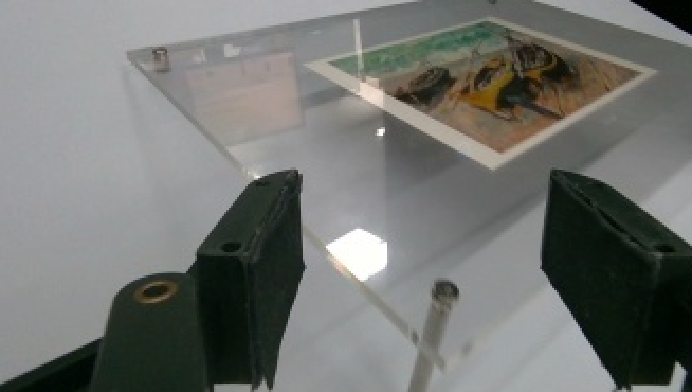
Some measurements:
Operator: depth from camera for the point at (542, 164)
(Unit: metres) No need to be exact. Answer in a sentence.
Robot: In camera coordinates, the point at (542, 164) has a depth of 0.18 metres.
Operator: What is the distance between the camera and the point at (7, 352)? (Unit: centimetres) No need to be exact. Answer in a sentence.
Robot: The point at (7, 352) sits 16 centimetres from the camera.
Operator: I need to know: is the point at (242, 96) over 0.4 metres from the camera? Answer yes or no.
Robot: no
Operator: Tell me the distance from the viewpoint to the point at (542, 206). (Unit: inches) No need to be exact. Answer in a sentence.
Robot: The distance from the camera to the point at (542, 206) is 6 inches.
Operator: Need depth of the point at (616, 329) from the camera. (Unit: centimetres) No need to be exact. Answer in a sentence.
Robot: The point at (616, 329) lies at roughly 7 centimetres from the camera.
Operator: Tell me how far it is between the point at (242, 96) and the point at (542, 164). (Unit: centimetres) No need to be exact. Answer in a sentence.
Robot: The distance separating the point at (242, 96) and the point at (542, 164) is roughly 14 centimetres.
